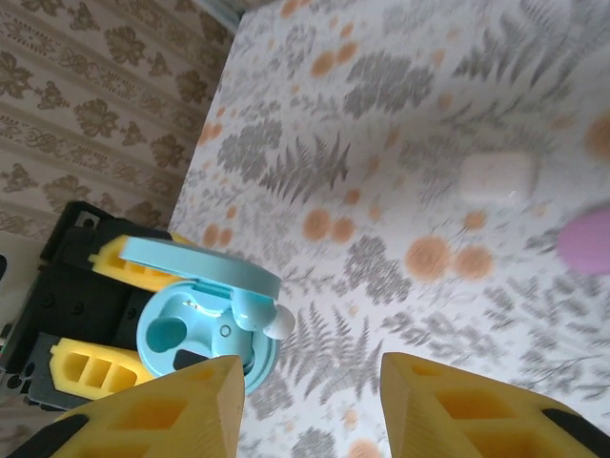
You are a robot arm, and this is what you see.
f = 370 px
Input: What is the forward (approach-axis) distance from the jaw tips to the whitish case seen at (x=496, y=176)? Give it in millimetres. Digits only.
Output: 223
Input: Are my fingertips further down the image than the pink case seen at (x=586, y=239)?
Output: yes
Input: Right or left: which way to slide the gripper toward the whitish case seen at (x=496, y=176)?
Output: right
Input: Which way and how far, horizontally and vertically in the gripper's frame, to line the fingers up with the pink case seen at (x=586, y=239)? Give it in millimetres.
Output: right: 189 and down: 40
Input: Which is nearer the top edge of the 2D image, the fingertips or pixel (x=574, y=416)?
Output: the fingertips
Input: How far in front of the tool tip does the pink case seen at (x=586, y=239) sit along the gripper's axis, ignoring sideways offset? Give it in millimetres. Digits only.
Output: 152
